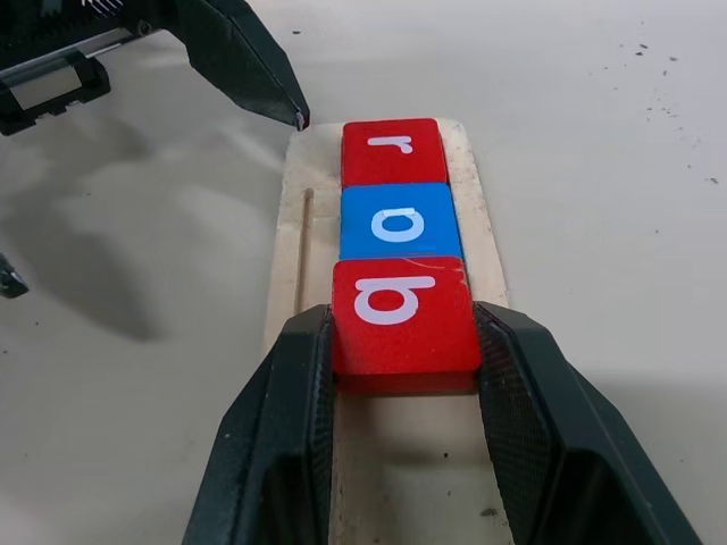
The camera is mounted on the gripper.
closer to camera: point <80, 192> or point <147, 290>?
point <147, 290>

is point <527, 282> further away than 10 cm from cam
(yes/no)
yes

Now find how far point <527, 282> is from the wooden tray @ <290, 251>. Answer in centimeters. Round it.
7 cm

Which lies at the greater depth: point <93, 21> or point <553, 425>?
point <93, 21>

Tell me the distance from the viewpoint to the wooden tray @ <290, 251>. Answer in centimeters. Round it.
13 cm

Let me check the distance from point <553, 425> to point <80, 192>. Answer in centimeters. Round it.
17 cm

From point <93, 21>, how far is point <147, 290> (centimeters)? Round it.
8 cm

